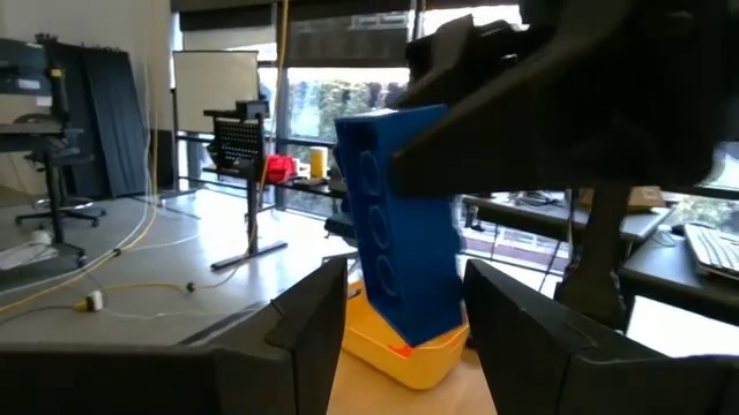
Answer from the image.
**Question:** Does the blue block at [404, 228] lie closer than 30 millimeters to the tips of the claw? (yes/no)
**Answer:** Yes

